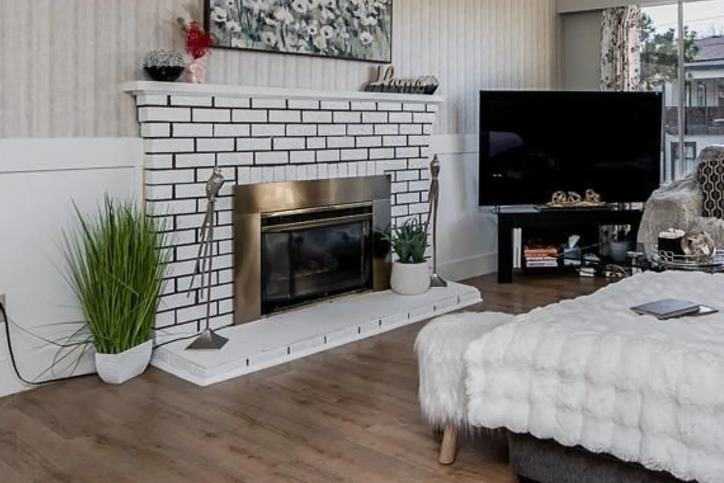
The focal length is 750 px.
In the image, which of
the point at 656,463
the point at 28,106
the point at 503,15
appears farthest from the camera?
the point at 503,15

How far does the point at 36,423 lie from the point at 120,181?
3.60 ft

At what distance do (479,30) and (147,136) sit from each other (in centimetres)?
268

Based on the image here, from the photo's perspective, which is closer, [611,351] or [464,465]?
[611,351]

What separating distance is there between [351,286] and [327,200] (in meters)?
0.56

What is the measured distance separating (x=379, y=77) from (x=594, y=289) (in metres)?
1.93

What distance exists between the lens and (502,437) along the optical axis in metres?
2.69

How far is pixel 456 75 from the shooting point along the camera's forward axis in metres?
5.27

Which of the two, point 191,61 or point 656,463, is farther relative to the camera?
point 191,61

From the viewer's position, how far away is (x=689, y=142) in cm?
557

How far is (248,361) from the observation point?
3.63 m

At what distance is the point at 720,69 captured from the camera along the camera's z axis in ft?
17.3

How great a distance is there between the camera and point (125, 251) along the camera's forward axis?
3534 mm

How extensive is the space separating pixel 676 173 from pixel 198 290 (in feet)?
12.5

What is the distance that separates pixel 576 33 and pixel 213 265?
3.74 m

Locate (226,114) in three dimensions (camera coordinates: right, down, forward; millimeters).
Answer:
(-655, -652, 3952)

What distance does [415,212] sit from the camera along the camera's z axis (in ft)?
16.3

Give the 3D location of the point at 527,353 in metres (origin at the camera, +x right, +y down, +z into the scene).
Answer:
(0.46, 0.30, 2.07)

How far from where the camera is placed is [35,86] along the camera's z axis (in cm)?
348

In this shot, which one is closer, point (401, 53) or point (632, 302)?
point (632, 302)

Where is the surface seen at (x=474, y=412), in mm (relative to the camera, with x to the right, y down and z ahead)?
(330, 472, 2194)

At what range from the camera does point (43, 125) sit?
3.53 metres

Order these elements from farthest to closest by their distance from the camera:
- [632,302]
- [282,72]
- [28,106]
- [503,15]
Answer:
[503,15] → [282,72] → [28,106] → [632,302]
